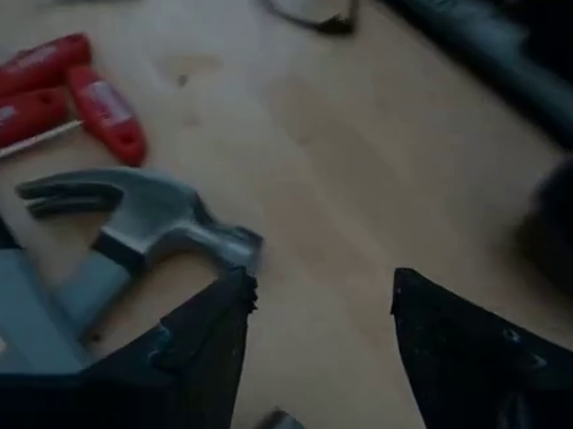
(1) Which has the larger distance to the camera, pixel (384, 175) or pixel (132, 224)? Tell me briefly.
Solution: Pixel (384, 175) is farther.
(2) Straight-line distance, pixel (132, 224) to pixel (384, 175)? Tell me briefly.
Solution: Looks like 14.6 cm.
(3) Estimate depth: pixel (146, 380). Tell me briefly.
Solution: Depth: 4.8 cm.
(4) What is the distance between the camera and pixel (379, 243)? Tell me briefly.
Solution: The depth is 22.7 cm.
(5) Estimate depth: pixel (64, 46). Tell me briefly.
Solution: About 24.7 cm.
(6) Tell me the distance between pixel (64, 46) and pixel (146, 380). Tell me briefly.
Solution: Approximately 25.9 cm.
